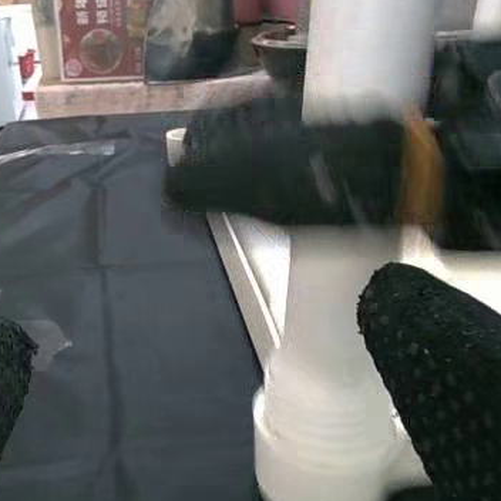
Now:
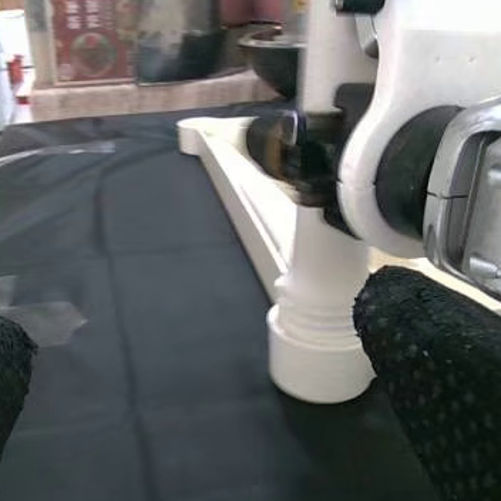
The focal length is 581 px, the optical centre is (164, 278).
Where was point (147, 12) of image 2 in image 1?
[157, 8]
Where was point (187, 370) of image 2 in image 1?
[176, 405]
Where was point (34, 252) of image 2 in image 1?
[22, 262]
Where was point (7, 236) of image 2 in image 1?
out of view
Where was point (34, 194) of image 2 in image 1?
[29, 197]
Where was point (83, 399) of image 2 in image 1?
[58, 436]
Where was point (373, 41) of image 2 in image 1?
moved
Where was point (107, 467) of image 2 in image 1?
out of view
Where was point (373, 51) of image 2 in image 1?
moved
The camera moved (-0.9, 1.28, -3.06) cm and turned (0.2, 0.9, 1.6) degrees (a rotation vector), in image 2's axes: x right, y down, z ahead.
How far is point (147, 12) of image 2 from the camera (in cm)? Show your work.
In image 1: (157, 8)
Lens distortion: small
Without the rotation = (157, 8) rotated by (-0.2, -0.9, -1.6) degrees = (140, 11)
Parallax in x = 140 - 147 = -7 px, too small to triangulate
Estimated depth ≈ 111.3 cm
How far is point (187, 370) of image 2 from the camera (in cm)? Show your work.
In image 1: (176, 405)
Lens distortion: small
Without the rotation = (176, 405) rotated by (-0.2, -0.9, -1.6) degrees = (170, 407)
Parallax in y = 407 - 370 = 37 px
Pixels from centre = 407 - 278 = 129 px
Depth = (focal length · move down - pixels from centre · move ahead) / parallax = (581 · 1.28 - 129 · (-3.06)) / 37 = (743.68 - (-394.74)) / 37 = 1138.42 / 37 = 30.8 cm
